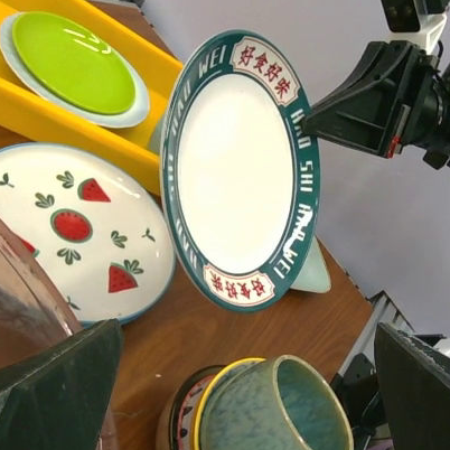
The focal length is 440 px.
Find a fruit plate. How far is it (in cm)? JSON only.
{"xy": [85, 218], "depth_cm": 44.7}
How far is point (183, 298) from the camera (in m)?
0.50
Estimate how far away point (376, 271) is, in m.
0.84
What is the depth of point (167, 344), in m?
0.46
